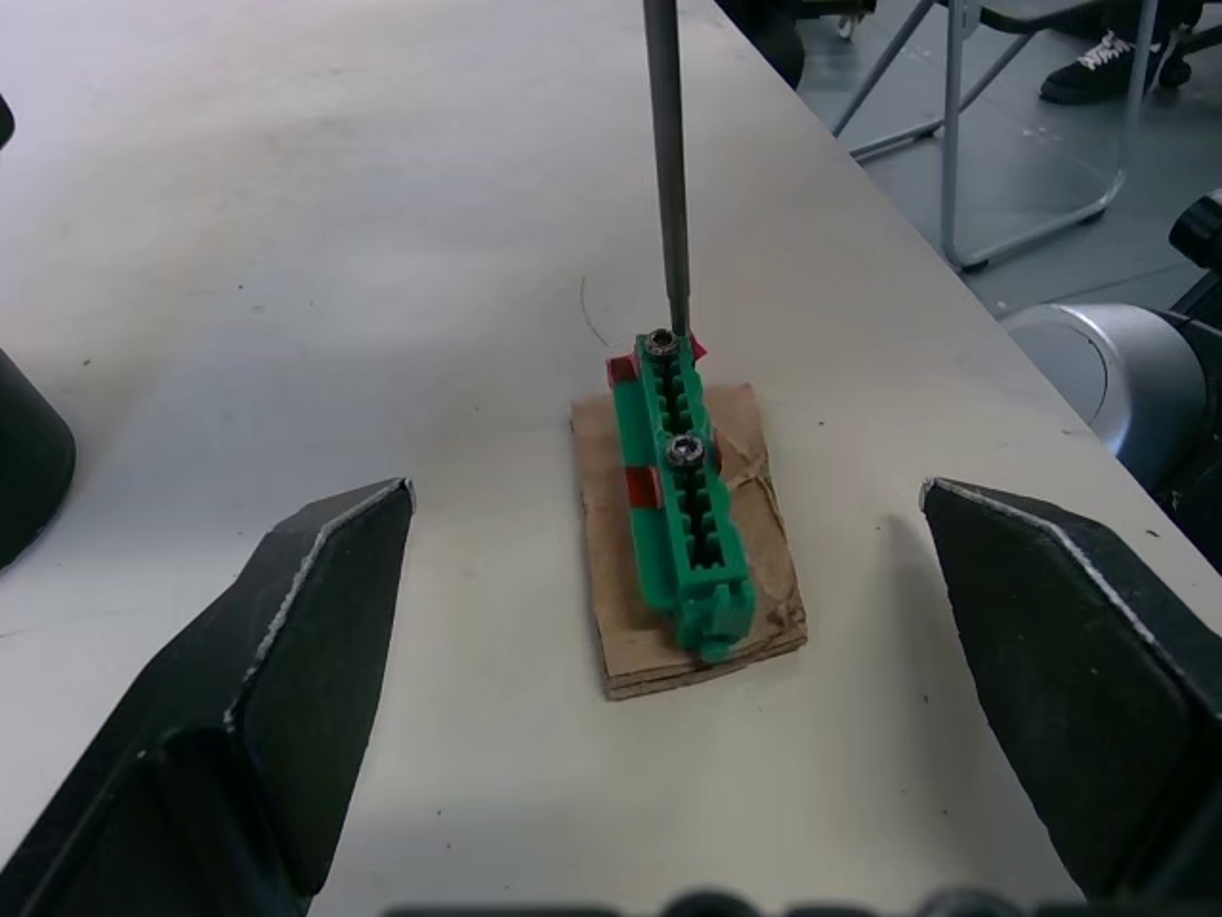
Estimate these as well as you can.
Query: What is the position of the brown card in cm, measured from the camera along the axes x right, y down, z forward?
Result: 0.4, 2.6, 9.5
